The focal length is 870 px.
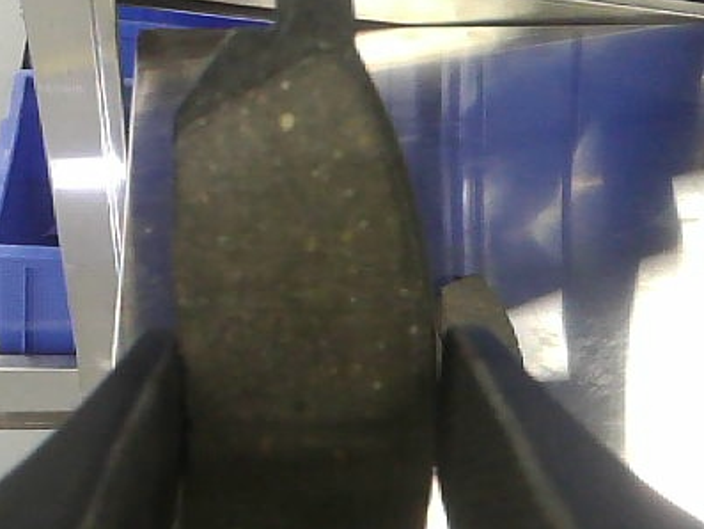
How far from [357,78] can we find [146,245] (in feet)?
1.206

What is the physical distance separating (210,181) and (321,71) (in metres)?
0.019

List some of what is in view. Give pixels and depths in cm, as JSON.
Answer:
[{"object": "shiny steel table", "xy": [623, 244], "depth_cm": 50.2}]

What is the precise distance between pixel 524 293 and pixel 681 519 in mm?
389

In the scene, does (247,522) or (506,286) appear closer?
(247,522)

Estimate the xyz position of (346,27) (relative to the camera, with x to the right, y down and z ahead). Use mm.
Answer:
(-1, -30, 109)

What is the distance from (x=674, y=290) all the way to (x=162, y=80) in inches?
13.79

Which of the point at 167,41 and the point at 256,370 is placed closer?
the point at 256,370

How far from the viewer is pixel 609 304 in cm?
46.5

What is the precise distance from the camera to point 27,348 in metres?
0.973

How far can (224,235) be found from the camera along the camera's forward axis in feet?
0.346

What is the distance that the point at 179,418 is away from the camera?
0.109 meters

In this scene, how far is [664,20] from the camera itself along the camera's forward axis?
737 millimetres

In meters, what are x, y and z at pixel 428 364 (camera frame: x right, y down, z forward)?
(0.009, 0.012, 0.112)

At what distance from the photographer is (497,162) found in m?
0.551

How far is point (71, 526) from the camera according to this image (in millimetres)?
75

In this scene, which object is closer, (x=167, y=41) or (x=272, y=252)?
(x=272, y=252)

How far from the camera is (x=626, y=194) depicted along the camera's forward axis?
1.763ft
